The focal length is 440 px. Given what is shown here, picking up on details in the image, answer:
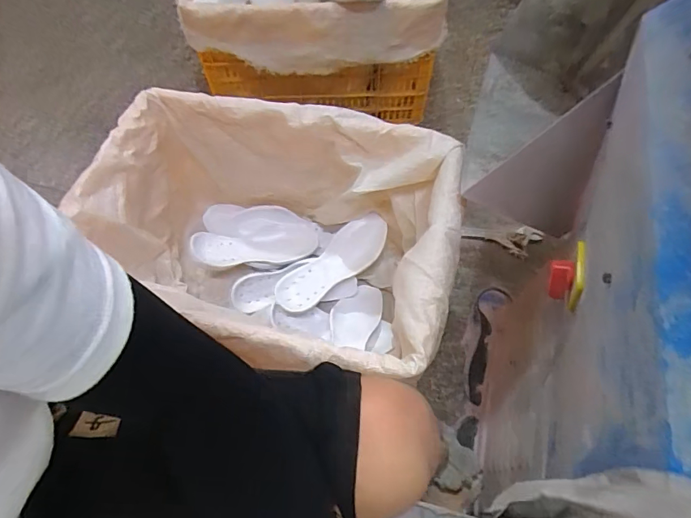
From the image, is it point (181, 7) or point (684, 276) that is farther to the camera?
point (181, 7)

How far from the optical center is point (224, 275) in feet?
3.397

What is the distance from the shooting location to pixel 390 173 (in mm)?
860

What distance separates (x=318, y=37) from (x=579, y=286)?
850mm

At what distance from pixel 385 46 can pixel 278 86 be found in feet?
1.085

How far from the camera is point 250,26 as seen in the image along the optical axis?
1.039 metres

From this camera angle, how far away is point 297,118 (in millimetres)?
856

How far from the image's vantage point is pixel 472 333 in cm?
106.2

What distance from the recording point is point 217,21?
1033 millimetres

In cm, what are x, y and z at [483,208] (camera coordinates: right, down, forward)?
(38.1, -14.0, 121.0)

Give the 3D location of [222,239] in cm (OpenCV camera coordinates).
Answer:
(-29.7, -4.7, 105.7)

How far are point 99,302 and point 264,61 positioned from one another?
38.92 inches

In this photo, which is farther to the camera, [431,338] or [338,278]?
[338,278]

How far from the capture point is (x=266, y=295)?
1057mm

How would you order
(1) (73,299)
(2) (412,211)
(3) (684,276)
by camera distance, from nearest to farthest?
1. (1) (73,299)
2. (3) (684,276)
3. (2) (412,211)

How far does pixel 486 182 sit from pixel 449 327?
1.656 feet

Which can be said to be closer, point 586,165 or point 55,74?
point 586,165

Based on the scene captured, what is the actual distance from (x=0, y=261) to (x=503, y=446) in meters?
0.826

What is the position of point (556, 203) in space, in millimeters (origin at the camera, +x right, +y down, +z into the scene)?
(316, -83, 658)

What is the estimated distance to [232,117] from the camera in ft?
2.901

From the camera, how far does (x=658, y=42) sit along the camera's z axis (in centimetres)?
37.8

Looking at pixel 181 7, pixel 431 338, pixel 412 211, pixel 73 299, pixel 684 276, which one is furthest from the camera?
pixel 181 7

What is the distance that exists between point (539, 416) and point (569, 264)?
245mm
